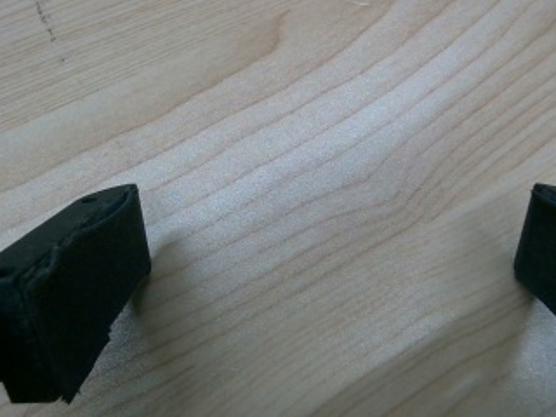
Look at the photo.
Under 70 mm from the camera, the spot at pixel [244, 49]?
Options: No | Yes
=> No
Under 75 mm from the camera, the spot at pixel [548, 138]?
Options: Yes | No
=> No
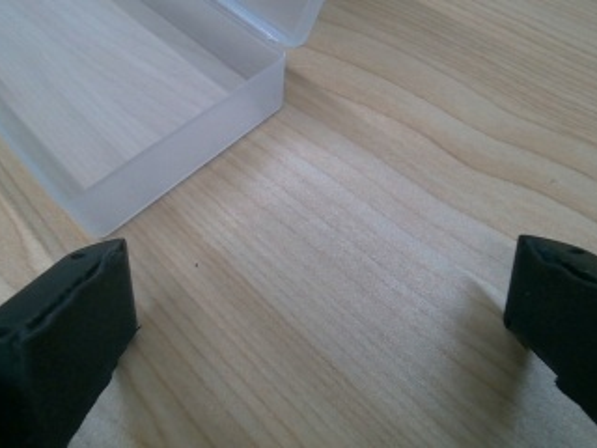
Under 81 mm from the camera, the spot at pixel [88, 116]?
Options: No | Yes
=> No
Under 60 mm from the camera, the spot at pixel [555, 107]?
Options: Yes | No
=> No
